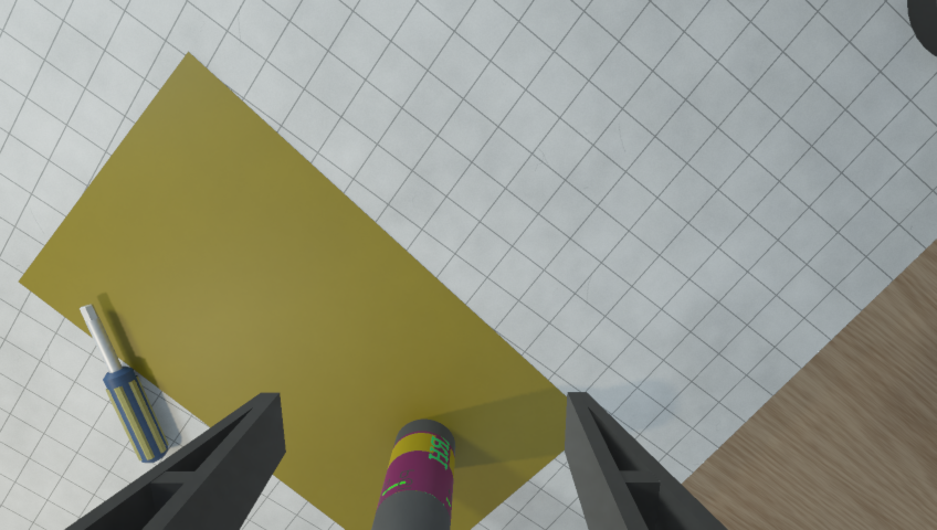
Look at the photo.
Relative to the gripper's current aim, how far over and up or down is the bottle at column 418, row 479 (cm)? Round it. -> left: 2, down: 14
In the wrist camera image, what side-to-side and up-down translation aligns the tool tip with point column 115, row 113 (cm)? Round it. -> left: 21, up: 8
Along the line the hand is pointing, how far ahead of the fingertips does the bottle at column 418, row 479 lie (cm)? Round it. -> 16
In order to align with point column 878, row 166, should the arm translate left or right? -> right
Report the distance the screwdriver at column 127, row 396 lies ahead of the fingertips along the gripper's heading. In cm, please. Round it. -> 21
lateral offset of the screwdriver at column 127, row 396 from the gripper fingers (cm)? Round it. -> left: 23
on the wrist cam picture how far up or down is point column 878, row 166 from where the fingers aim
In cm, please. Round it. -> up: 5
